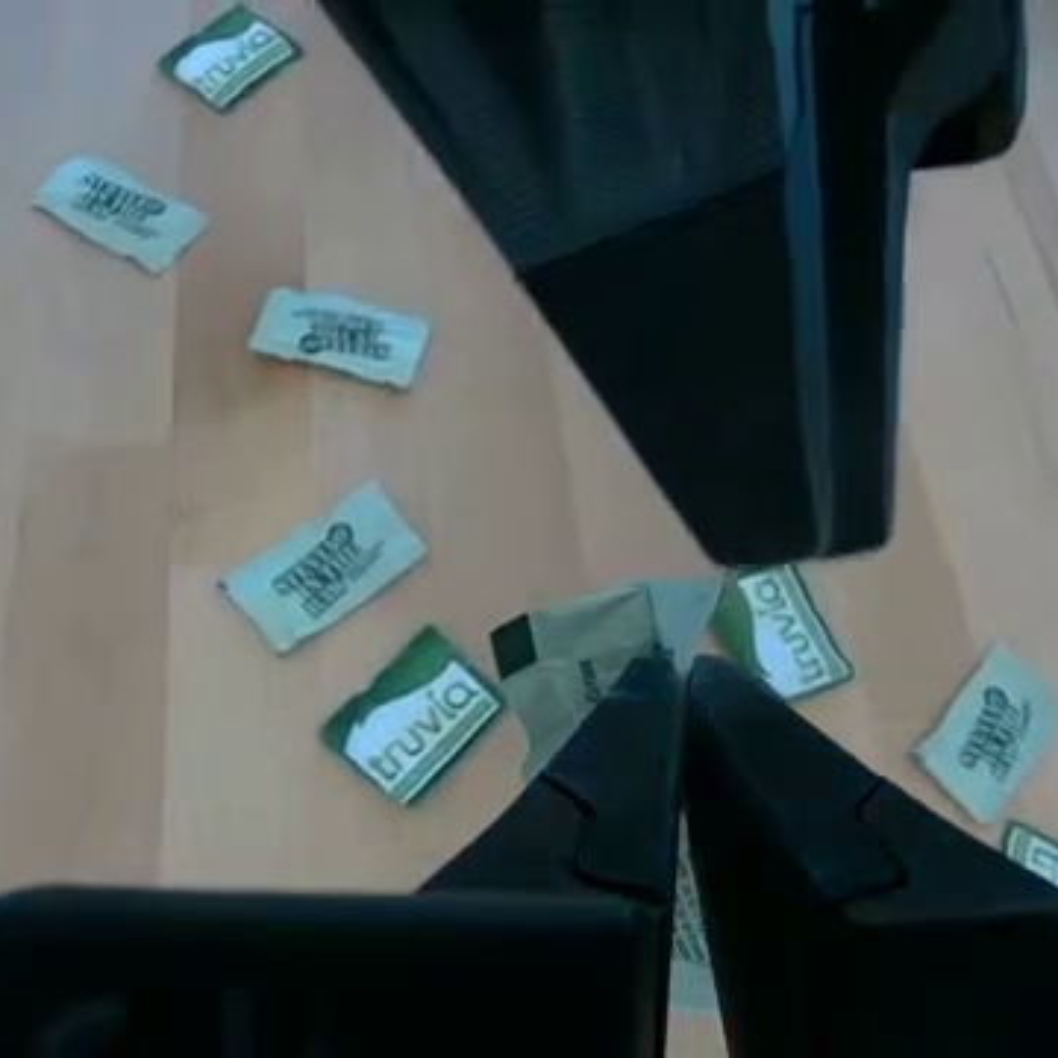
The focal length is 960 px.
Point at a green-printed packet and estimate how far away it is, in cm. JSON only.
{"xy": [404, 730], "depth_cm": 30.2}
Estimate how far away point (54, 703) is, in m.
0.291
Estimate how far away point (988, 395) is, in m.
0.400
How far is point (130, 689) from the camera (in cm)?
29.6
